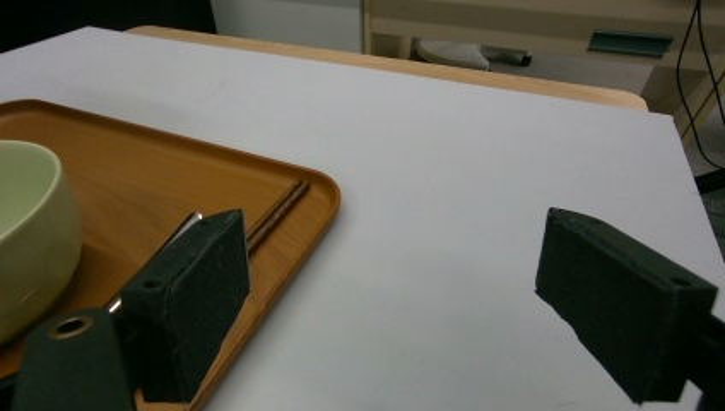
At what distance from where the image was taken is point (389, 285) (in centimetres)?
20.6

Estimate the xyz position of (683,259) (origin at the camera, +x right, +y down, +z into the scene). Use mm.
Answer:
(188, 32, 216)

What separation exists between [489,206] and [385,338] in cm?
12.1

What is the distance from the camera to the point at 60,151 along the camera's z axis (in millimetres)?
312

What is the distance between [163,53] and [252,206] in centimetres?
36.8

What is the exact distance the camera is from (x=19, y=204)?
0.213 meters

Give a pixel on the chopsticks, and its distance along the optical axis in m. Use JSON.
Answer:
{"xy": [279, 209], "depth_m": 0.245}

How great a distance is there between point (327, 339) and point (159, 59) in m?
0.463

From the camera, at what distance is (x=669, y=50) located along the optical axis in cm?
108.3

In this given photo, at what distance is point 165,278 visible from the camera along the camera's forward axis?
0.213 ft

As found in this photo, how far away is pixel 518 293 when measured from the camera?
200 millimetres

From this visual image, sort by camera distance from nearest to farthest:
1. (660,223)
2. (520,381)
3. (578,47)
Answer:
(520,381) → (660,223) → (578,47)

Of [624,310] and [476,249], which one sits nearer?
[624,310]

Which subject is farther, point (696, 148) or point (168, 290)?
point (696, 148)

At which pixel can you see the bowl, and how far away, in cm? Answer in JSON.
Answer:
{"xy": [26, 249], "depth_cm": 15.8}

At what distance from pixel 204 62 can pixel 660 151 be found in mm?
493

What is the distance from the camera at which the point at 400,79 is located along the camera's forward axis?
16.24 inches

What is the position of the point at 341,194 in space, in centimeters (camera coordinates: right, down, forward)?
(-1.5, -0.8, 26.7)

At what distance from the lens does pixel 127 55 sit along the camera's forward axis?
49.3 cm
